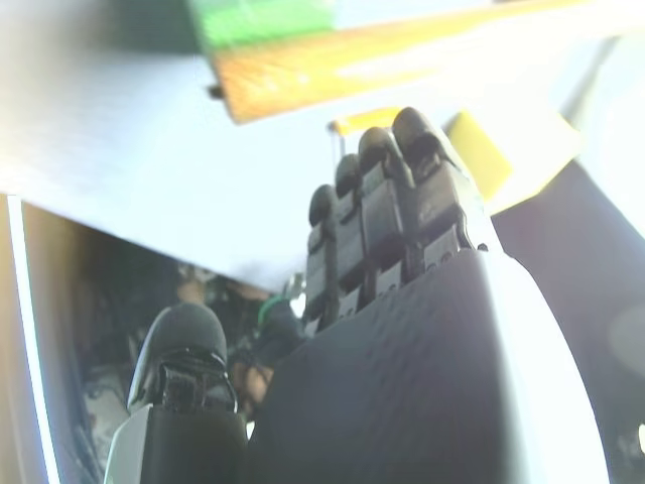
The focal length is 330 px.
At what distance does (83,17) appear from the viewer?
0.164 meters

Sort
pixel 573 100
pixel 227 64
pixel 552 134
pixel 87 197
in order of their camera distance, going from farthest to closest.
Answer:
pixel 573 100, pixel 552 134, pixel 87 197, pixel 227 64

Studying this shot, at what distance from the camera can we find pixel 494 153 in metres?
0.358

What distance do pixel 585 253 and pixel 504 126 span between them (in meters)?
0.342

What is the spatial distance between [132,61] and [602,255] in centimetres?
67.1

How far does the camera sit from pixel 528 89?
0.403m

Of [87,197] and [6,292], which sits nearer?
[87,197]

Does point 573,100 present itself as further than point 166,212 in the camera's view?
Yes

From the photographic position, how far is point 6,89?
6.85 inches

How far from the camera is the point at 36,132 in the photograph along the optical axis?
20.1 cm

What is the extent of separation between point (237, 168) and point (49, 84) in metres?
0.143

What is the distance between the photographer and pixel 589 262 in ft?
1.851

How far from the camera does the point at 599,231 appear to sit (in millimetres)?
558

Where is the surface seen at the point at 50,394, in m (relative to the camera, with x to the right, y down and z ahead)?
(-0.378, 0.177, 0.417)

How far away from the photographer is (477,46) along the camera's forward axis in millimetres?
178

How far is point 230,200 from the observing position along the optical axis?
1.127 feet

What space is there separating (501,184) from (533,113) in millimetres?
97

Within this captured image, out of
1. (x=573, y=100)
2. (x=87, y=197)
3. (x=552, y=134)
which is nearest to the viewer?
(x=87, y=197)

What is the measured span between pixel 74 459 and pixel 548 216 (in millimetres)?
810

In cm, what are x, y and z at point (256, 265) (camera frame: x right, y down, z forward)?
(-13.5, 1.2, 50.6)

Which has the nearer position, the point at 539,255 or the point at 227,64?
the point at 227,64

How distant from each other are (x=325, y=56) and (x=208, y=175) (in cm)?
19.1

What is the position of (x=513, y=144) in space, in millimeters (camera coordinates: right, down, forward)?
(181, -121, 356)
